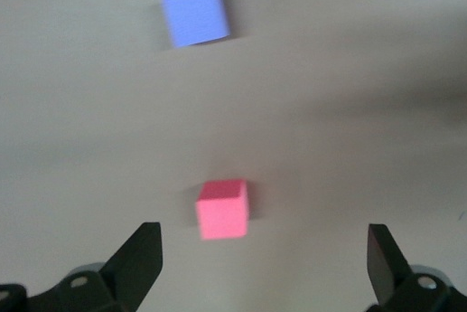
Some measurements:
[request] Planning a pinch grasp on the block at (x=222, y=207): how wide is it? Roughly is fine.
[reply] about 7 cm
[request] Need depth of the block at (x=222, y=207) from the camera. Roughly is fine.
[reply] about 49 cm
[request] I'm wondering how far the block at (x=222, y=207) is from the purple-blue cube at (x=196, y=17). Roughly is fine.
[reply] about 26 cm
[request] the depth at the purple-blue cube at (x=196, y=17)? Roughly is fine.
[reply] about 42 cm
